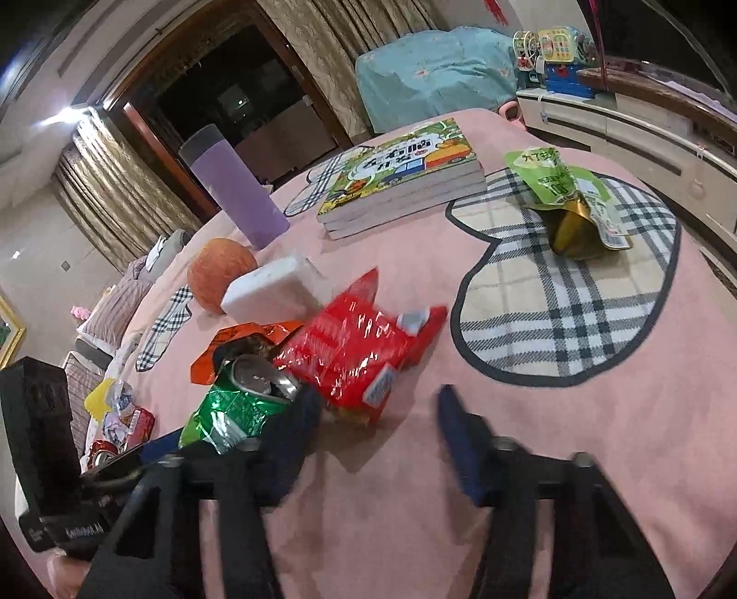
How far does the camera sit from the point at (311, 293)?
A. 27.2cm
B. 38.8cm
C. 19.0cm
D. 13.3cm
C
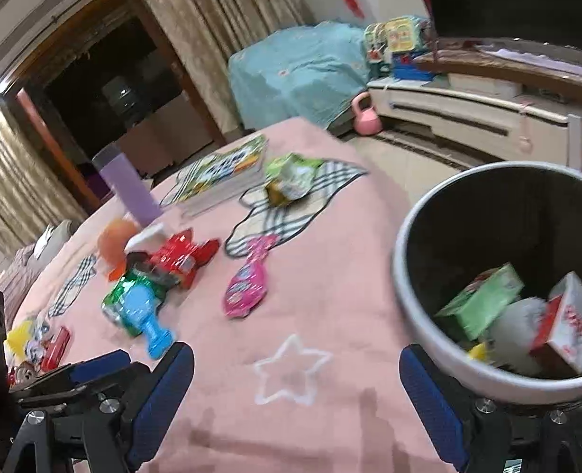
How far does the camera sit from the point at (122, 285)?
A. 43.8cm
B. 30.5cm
B
